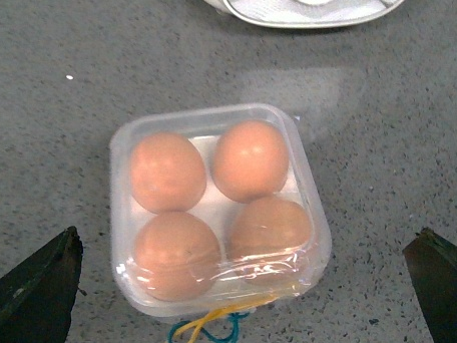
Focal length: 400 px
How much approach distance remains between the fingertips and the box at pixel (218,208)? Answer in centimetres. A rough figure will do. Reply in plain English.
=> Along the tool axis, the box at pixel (218,208) sits beyond the tool tip by 8 centimetres.
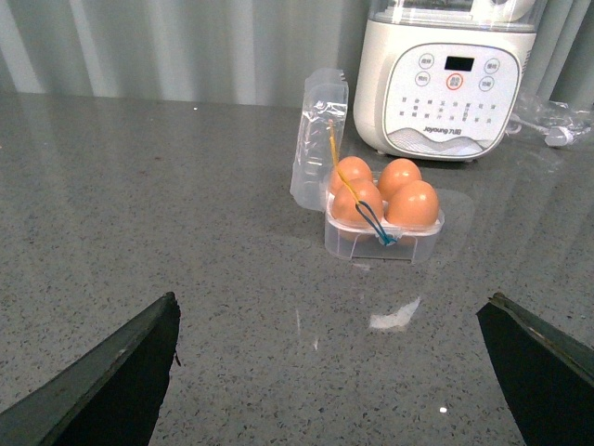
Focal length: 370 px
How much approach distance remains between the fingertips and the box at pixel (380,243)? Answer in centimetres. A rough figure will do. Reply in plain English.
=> Along the tool axis, the box at pixel (380,243) sits beyond the tool tip by 18 centimetres.
